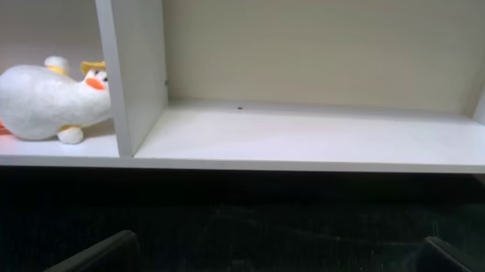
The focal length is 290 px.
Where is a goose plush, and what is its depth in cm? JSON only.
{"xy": [50, 105], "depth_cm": 28.6}
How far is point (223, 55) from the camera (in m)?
0.452
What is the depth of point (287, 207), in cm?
40.1
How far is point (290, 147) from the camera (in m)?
0.344
